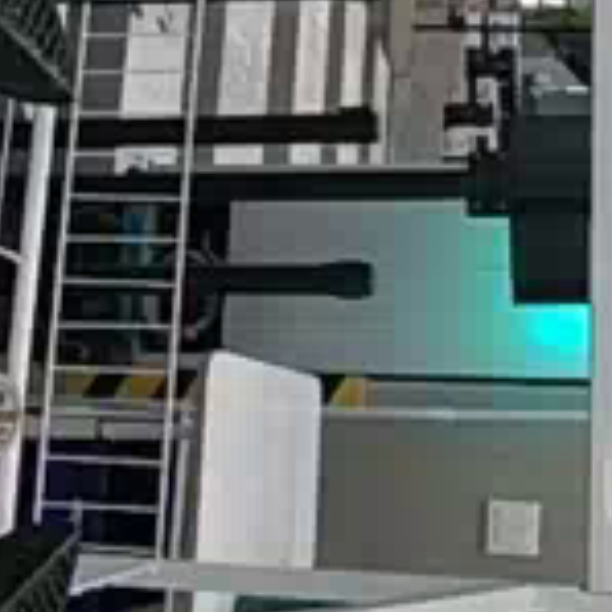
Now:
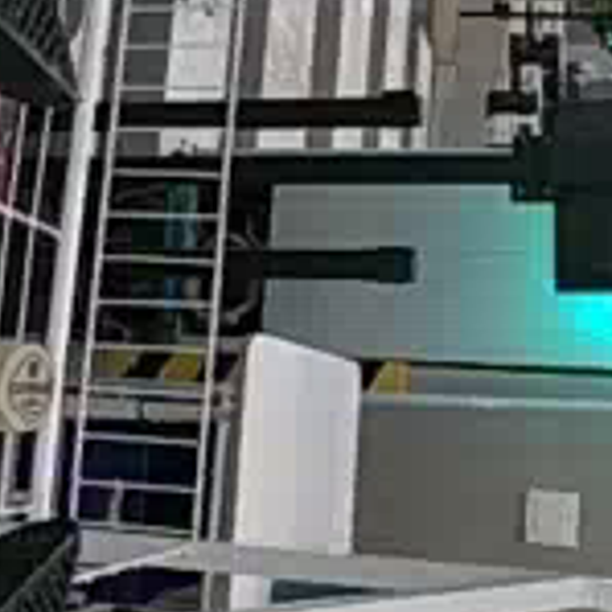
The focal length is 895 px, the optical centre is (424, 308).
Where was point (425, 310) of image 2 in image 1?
[383, 324]
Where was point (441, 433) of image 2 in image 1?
[402, 445]
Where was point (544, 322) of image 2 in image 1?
[499, 334]
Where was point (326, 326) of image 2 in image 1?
[285, 341]
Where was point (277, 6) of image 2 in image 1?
[233, 23]
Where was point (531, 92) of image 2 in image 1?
[488, 104]
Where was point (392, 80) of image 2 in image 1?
[348, 95]
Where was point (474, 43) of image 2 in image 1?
[429, 57]
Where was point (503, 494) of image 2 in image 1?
[463, 505]
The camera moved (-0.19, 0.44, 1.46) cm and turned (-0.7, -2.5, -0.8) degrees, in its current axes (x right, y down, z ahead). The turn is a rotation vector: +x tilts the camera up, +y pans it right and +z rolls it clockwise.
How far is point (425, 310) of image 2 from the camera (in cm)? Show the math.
Match in image 1: (383, 324)
Lens distortion: small
Corrected for the turn = (383, 324) rotated by (0.7, 2.5, 0.8) degrees = (422, 313)
Shift in x = 422 - 425 = -3 px, too small to triangulate
Depth by eye ≈ 229.7 cm
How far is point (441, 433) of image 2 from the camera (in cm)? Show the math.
Match in image 1: (402, 445)
Lens distortion: small
Corrected for the turn = (402, 445) rotated by (0.7, 2.5, 0.8) degrees = (439, 434)
Shift in x = 439 - 441 = -2 px, too small to triangulate
Depth by eye ≈ 219.2 cm
